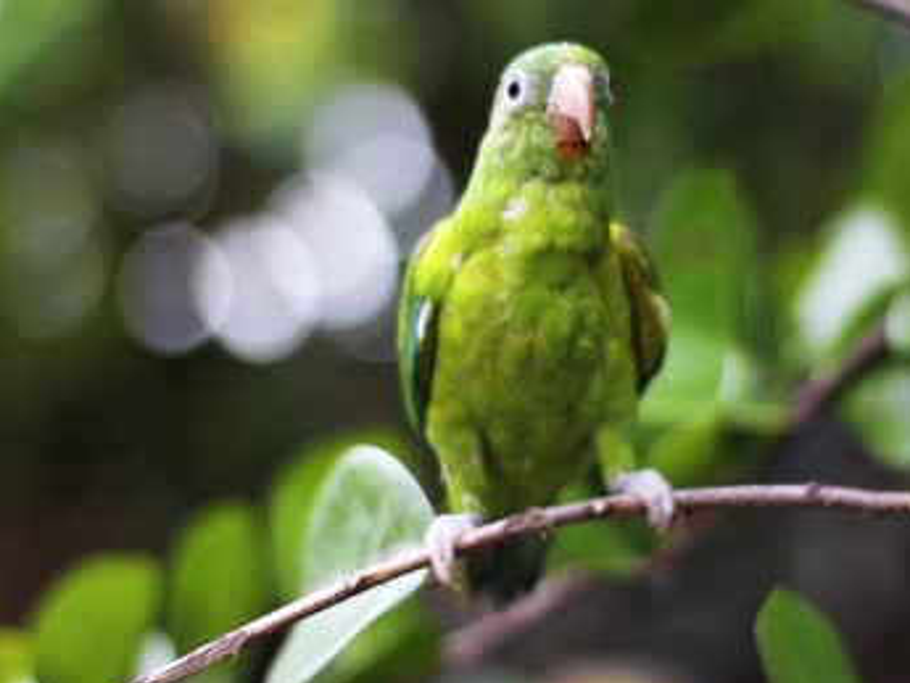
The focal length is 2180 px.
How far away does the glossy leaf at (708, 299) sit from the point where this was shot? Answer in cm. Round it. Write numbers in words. seventy-five centimetres
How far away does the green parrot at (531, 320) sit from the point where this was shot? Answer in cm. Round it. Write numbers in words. sixty-seven centimetres
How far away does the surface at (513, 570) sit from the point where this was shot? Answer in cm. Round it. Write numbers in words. seventy-four centimetres
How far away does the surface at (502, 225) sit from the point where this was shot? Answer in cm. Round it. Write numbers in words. sixty-seven centimetres
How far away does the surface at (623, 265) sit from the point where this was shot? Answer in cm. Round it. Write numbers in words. sixty-nine centimetres
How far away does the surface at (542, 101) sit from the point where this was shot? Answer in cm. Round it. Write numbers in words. sixty-four centimetres
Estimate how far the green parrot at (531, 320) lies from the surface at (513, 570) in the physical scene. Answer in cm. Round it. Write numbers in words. eleven centimetres
